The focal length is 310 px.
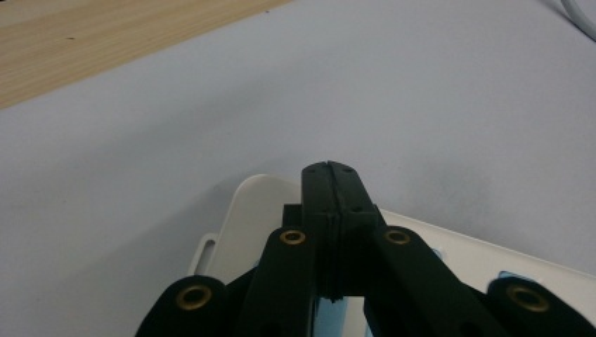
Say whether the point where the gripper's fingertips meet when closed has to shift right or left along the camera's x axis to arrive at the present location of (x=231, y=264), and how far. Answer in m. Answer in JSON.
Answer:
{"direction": "left", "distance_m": 0.032}

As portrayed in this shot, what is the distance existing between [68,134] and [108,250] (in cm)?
6.0

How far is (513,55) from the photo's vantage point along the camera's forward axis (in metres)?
0.218

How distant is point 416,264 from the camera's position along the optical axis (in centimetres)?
6.2

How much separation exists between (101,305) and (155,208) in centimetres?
4.2

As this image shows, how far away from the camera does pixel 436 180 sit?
167 millimetres

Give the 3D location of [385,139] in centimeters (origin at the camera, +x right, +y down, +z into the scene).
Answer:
(4.9, -1.6, 17.1)

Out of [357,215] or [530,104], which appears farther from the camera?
[530,104]

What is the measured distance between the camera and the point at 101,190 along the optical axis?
13.4 centimetres

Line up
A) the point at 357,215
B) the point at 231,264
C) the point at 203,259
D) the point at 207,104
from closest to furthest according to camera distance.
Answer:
the point at 357,215, the point at 231,264, the point at 203,259, the point at 207,104

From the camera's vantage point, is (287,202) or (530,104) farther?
(530,104)

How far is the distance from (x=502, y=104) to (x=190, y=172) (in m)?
0.196

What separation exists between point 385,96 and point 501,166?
0.079 m

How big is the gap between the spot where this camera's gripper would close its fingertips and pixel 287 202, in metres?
0.015

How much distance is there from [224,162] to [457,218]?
0.124 meters

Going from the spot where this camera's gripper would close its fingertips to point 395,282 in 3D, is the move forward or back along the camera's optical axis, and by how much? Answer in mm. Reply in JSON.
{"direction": "back", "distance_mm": 54}

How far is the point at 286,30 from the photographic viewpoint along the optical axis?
190mm

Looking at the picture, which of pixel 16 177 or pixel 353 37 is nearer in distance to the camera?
pixel 16 177

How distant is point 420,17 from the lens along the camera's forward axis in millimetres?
217

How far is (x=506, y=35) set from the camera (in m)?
0.225

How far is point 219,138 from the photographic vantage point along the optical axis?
15.4 centimetres

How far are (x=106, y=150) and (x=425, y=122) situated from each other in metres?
0.171

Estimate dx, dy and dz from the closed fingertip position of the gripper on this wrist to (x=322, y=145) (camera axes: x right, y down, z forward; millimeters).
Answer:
(3, -20, 49)

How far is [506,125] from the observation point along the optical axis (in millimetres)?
191

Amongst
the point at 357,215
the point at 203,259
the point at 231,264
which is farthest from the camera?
the point at 203,259

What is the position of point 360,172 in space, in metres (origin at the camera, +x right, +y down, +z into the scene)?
(0.033, 0.002, 0.161)

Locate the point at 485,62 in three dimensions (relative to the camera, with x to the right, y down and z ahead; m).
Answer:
(0.130, -0.074, 0.210)
